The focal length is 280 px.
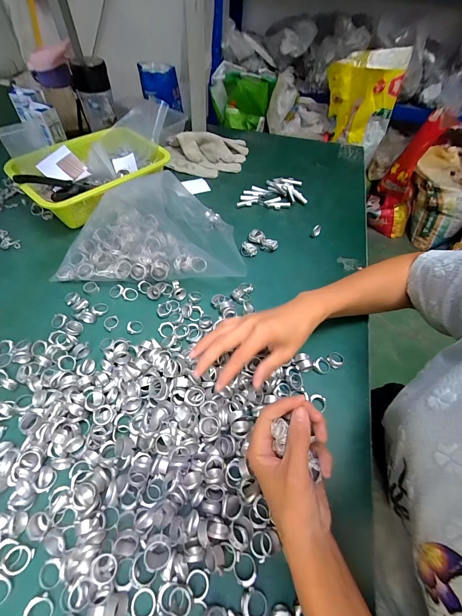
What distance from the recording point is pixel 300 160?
704 millimetres

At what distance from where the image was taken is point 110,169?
554mm

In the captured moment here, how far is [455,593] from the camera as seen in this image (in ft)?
0.608

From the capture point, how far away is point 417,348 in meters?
1.161

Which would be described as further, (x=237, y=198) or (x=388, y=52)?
(x=388, y=52)

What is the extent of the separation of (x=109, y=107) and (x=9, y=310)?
0.505 metres

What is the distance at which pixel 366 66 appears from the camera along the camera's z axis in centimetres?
120.3

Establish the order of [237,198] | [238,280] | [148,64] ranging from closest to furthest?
[238,280], [237,198], [148,64]

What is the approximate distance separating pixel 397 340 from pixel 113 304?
3.808ft

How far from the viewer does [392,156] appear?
1.512 meters

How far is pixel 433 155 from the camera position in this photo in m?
1.567

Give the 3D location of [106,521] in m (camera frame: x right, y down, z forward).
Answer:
(-0.123, 0.211, 0.279)

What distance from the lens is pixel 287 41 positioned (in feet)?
4.860

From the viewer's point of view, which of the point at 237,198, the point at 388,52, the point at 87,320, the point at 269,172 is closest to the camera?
the point at 87,320

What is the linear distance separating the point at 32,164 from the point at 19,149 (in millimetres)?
28

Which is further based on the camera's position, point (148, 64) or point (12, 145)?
point (148, 64)

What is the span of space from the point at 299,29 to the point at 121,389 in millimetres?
1916

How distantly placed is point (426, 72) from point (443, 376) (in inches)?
70.70

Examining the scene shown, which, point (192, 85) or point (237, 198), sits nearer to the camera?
point (237, 198)

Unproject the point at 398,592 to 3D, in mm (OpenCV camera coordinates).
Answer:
(188, 319, 317)

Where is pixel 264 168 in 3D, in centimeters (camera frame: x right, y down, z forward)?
(8.2, -34.3, 69.4)

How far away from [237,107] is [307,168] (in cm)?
113.5

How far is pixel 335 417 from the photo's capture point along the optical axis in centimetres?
35.0
